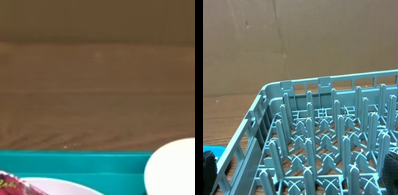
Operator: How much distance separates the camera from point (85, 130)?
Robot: 40.8 cm
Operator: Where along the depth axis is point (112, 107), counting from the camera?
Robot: 45.3 cm
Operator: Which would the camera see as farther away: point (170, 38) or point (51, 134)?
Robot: point (170, 38)
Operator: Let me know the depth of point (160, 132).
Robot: 41.5 cm
